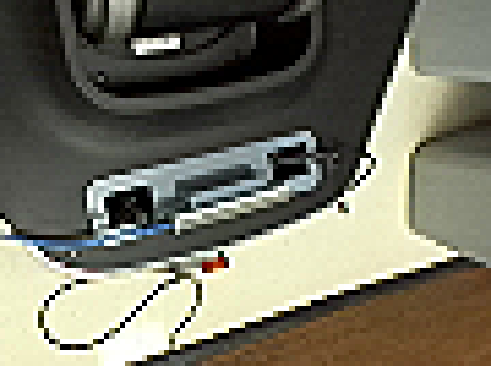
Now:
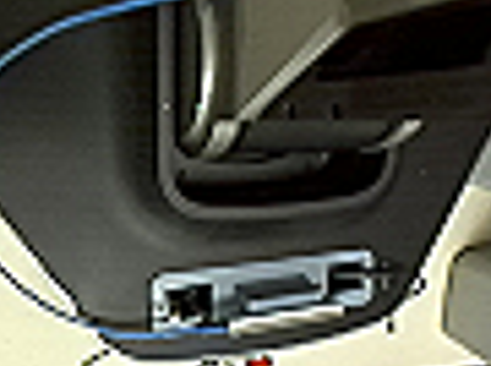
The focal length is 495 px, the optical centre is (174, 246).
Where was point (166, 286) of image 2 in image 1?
[102, 192]
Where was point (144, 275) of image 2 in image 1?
[78, 184]
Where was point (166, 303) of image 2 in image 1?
[105, 211]
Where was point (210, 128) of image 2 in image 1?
[106, 3]
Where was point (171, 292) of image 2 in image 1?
[109, 198]
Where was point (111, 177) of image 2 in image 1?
[20, 80]
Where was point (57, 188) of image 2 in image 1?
out of view
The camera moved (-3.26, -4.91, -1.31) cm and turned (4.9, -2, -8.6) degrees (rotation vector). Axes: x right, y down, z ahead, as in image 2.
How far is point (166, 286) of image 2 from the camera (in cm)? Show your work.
Match in image 1: (102, 192)
Lens distortion: small
Without the rotation = (102, 192) rotated by (-4.9, 2, 8.6) degrees = (126, 226)
Parallax in y = 226 − 286 = -60 px
Pixels from centre = 226 − 246 = -20 px
Depth = (focal length × move down − pixels from centre × move ahead) ÷ parallax = (495 × (-4.91) − (-20) × (-1.31)) ÷ (-60) = (-2430.45 − 26.2) ÷ (-60) = -2456.65 ÷ (-60) = 40.9 cm
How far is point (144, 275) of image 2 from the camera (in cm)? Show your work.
Match in image 1: (78, 184)
Lens distortion: small
Without the rotation = (78, 184) rotated by (-4.9, 2, 8.6) degrees = (103, 215)
Parallax in y = 215 − 275 = -60 px
Pixels from centre = 215 − 246 = -31 px
Depth = (focal length × move down − pixels from centre × move ahead) ÷ parallax = (495 × (-4.91) − (-31) × (-1.31)) ÷ (-60) = (-2430.45 − 40.61) ÷ (-60) = -2471.06 ÷ (-60) = 41.2 cm
